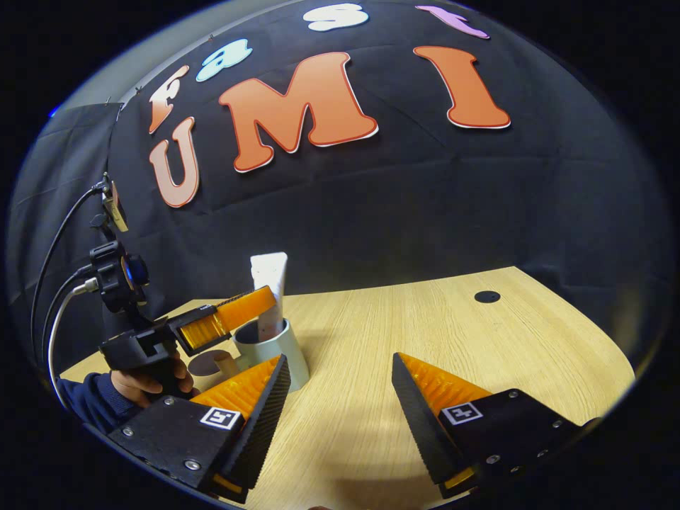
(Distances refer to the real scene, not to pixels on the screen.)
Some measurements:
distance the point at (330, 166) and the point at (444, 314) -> About 401 millimeters.
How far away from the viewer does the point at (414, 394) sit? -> The point at (414, 394) sits about 89 millimeters away.
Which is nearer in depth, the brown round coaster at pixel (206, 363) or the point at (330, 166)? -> The brown round coaster at pixel (206, 363) is closer to the camera.
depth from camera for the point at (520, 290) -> I'd estimate 336 millimeters.
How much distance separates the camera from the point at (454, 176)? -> 401 millimeters or so.
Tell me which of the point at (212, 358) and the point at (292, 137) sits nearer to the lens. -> The point at (212, 358) is nearer.
